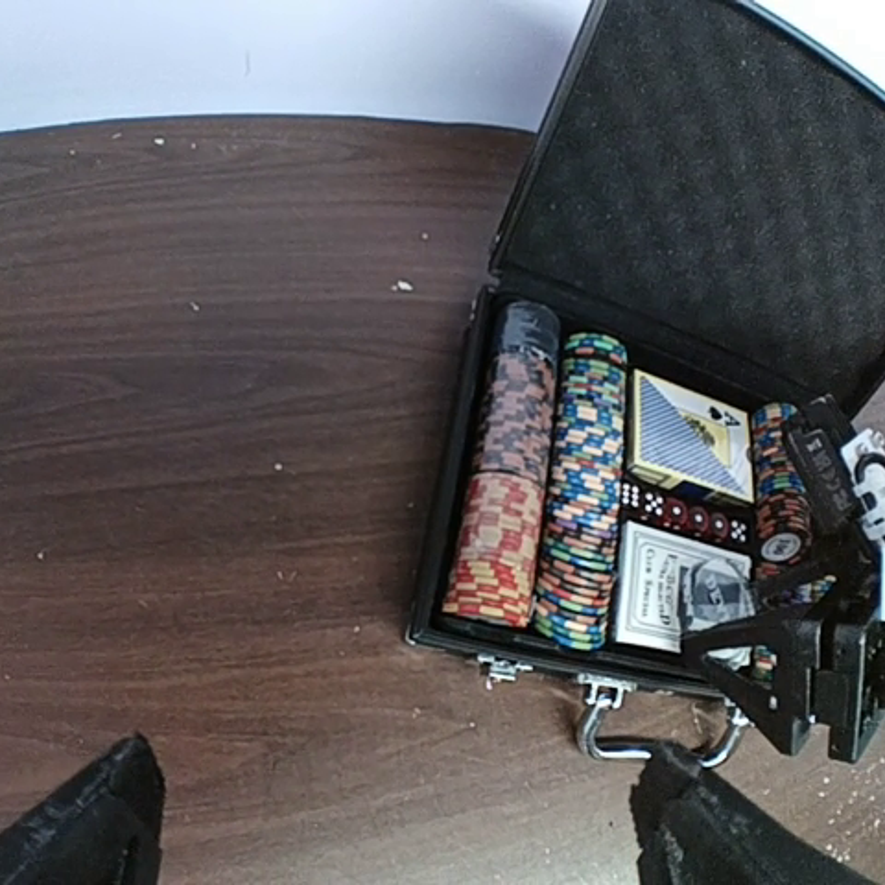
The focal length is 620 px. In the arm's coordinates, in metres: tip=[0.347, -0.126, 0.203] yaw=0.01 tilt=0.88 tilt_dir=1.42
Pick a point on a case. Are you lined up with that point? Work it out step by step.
Case: pixel (727, 207)
Spot straight below the gripper: (317, 749)
Gap right in the image ≈ 0.205 m
Gap up in the image ≈ 0.268 m
Image right, in the arm's axes = (cos(yaw), sin(yaw)) = (cos(0.01), sin(0.01)) = (1.000, 0.010)
Image up, in the arm's axes = (-sin(yaw), cos(yaw)) = (-0.010, 1.000)
Move = gap right × image right + gap up × image up = 0.205 × (1.000, 0.010) + 0.268 × (-0.010, 1.000) = (0.202, 0.270) m
Goal = tip + move = (0.347, -0.126) + (0.202, 0.270) = (0.549, 0.144) m
Distance to move = √(0.202² + 0.270²) = 0.337 m
Lined up (within 0.02 m)? 0.337 ≥ 0.02, so no
